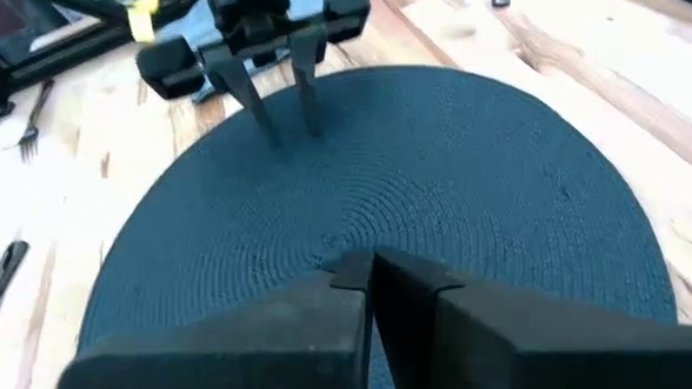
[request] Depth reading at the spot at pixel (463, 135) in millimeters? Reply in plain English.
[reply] It's roughly 295 mm from the lens.
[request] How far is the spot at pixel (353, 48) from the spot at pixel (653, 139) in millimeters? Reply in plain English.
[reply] The distance is about 278 mm.
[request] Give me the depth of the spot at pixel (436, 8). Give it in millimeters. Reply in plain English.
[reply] Looks like 418 mm.
